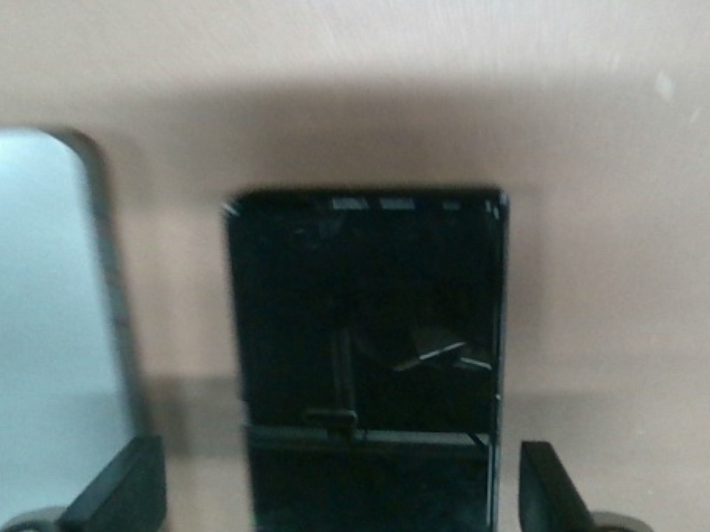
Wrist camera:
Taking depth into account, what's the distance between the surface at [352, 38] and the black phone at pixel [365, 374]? Approx. 82 millimetres
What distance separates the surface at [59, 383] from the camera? Approx. 177 millimetres
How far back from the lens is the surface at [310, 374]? Approx. 154 millimetres
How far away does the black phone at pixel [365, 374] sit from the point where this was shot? Approx. 152 millimetres
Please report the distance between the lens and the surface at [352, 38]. Approx. 142 millimetres
